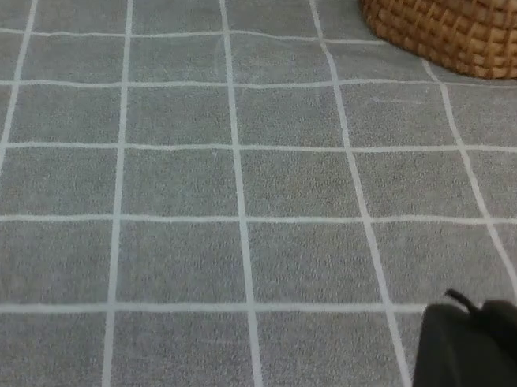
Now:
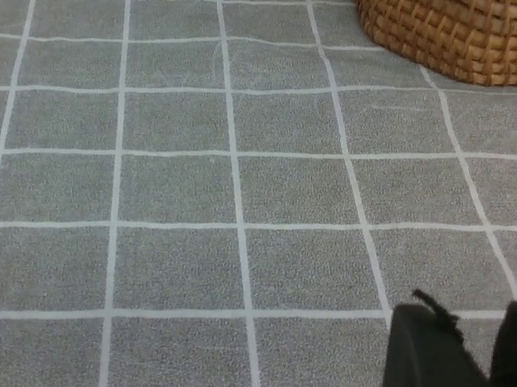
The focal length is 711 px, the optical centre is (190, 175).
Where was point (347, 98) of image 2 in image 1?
[349, 92]
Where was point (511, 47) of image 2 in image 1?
[512, 40]
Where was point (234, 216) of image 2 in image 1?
[236, 209]
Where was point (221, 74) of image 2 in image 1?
[223, 68]
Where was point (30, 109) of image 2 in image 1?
[33, 104]
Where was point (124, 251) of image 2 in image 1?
[127, 245]
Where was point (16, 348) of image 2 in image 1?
[20, 341]
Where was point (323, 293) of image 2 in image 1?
[324, 286]
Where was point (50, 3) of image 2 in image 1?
out of view
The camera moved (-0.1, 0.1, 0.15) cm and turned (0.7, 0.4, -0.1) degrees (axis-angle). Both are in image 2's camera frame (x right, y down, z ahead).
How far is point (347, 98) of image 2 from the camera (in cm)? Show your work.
Same point in image 1: (349, 92)
Lens distortion: small
Corrected for the turn = (349, 92) rotated by (-0.7, -0.4, 0.1) degrees = (344, 101)
Shift in x = 344 - 347 = -3 px, too small to triangulate
Depth by eye ≈ 32.4 cm
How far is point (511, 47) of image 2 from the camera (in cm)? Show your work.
Same point in image 1: (512, 40)
Lens distortion: small
Corrected for the turn = (512, 40) rotated by (-0.7, -0.4, 0.1) degrees = (506, 50)
Shift in x = 506 - 511 = -5 px, too small to triangulate
Depth by eye ≈ 32.4 cm
